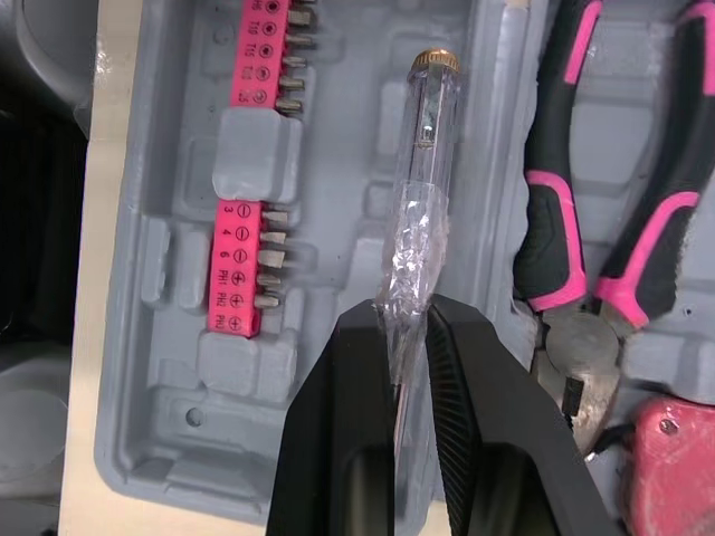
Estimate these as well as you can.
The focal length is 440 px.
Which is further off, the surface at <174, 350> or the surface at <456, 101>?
the surface at <174, 350>
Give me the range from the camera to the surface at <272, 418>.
15.8 centimeters
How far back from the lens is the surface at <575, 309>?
13.8 centimeters
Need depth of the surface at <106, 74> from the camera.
17.2 centimeters
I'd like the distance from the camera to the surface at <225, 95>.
15.8 centimeters
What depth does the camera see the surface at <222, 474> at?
15.8 centimeters
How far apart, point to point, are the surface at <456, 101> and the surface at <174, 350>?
12.9 centimeters
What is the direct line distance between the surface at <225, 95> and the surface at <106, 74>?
5.5 centimeters
